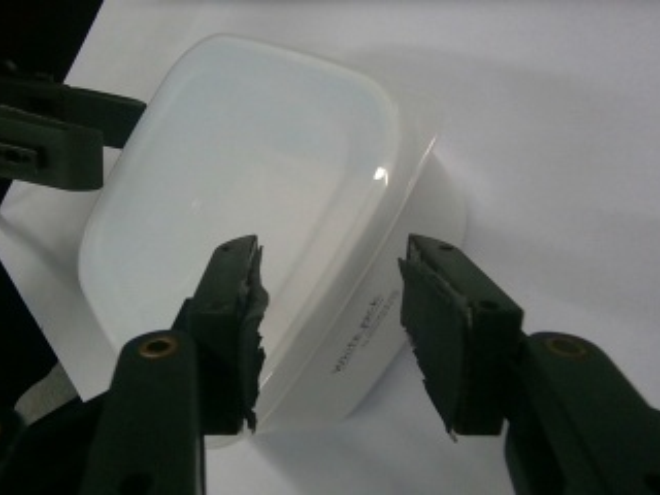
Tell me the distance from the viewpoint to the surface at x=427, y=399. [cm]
15.0 cm
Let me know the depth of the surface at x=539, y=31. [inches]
6.5 in
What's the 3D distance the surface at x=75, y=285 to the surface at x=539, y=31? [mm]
304 mm
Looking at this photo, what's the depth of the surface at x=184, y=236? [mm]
141 mm
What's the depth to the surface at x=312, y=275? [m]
0.108 m
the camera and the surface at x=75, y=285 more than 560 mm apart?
no
